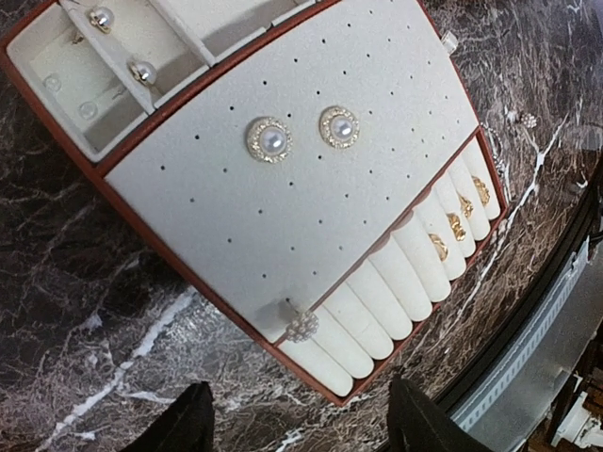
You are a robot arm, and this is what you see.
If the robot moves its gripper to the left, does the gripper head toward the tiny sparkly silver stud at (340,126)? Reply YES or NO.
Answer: NO.
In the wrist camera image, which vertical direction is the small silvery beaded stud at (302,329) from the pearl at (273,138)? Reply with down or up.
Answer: Down.
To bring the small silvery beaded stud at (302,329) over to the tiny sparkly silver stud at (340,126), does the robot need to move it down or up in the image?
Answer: Up.
